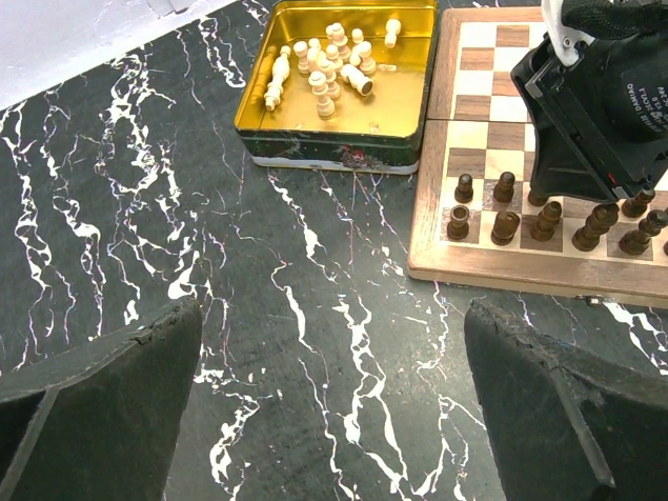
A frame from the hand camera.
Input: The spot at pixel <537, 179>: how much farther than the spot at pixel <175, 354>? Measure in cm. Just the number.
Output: 17.8
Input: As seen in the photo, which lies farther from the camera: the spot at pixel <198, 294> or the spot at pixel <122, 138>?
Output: spot at pixel <122, 138>
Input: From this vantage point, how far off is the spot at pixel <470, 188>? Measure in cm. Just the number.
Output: 36.0
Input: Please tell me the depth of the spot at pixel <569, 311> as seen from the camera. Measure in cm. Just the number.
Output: 34.5
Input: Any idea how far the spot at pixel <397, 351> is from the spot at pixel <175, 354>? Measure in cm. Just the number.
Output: 25.5
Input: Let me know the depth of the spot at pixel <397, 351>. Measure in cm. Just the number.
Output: 35.8
